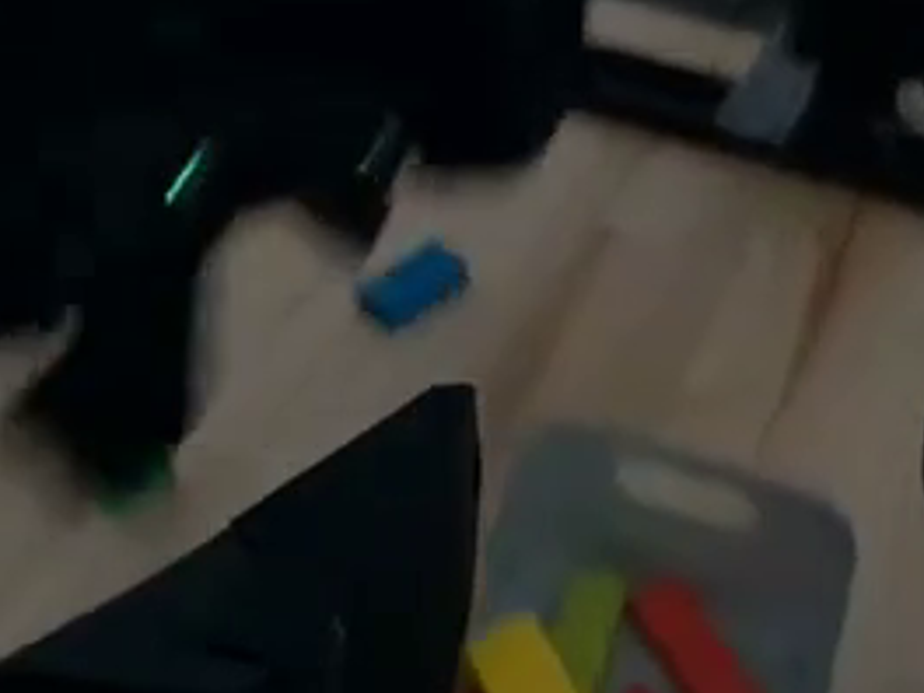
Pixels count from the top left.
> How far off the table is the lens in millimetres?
about 404 mm
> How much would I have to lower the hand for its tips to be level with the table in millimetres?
about 325 mm
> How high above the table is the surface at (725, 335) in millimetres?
about 0 mm
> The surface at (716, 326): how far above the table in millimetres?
about 0 mm
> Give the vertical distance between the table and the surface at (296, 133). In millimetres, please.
about 253 mm
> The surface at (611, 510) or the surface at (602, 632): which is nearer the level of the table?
the surface at (602, 632)
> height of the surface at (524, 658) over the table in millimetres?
about 35 mm
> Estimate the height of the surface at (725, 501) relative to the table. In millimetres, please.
about 65 mm
